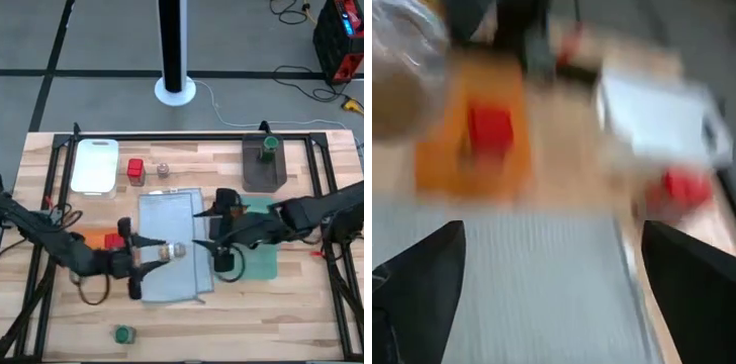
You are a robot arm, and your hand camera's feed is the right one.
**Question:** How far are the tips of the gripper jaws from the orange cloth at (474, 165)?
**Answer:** 26.6 centimeters.

